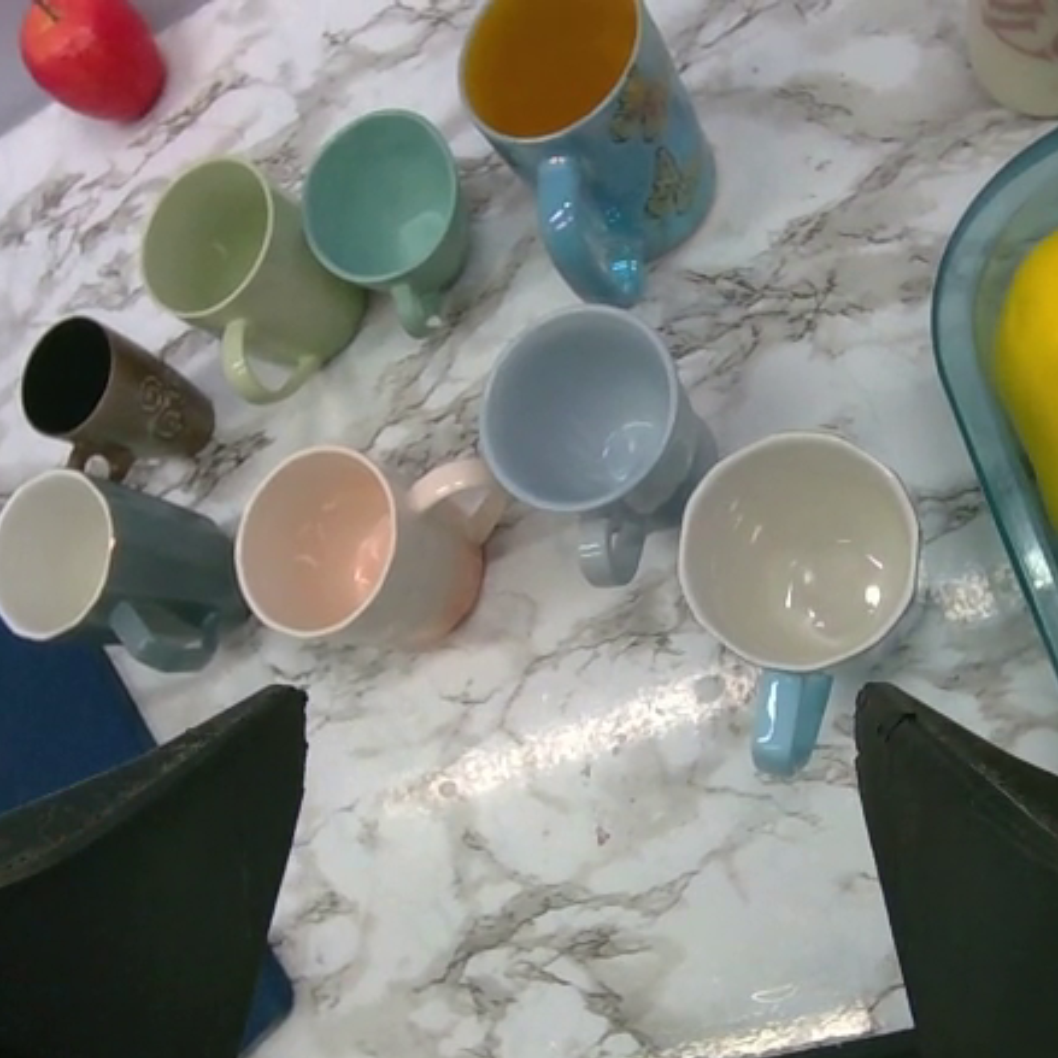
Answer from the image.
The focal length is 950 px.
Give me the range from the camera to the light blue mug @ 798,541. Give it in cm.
34.3 cm.
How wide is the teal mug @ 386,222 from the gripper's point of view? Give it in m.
0.096 m.
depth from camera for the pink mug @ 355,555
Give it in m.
0.505 m.
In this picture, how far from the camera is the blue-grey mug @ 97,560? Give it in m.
0.476 m.
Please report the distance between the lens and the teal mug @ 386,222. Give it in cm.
52.4 cm.
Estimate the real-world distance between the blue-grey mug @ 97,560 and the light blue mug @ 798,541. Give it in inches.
14.0 in.
